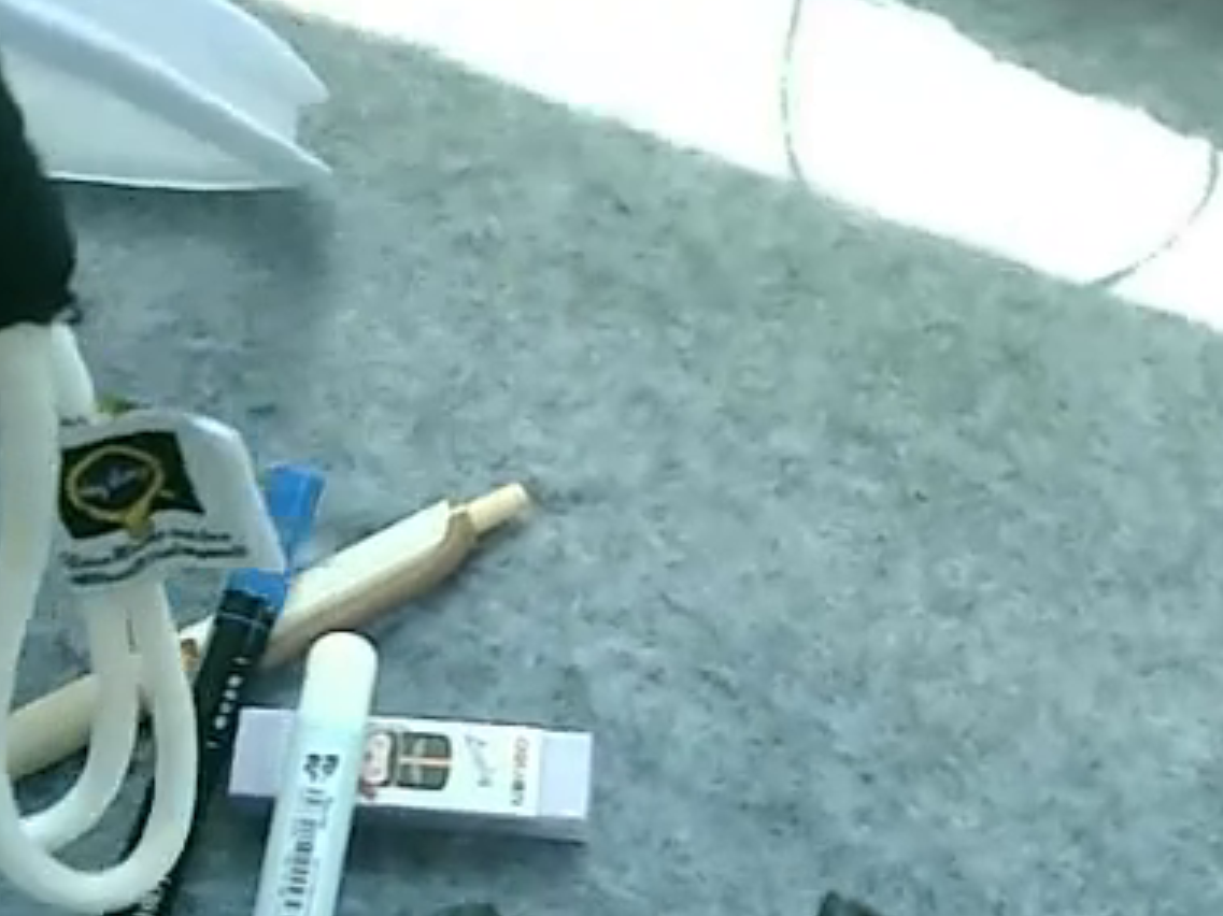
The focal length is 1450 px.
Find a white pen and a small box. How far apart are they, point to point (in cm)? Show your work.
White pen: at (321, 785), depth ≈ 23.0 cm
Small box: at (463, 775), depth ≈ 24.2 cm
Difference across the image ≈ 2.1 cm
Depth difference = 24.2 − 23.0 = 1.2 cm
Straight-line distance = √(difference across the image² + depth difference²) = √(2.1² + 1.2²) = 2.4 cm
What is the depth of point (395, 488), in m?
0.279
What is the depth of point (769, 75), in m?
0.321
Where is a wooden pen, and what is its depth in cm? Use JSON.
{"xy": [392, 566], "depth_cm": 26.3}
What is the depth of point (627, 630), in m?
0.268
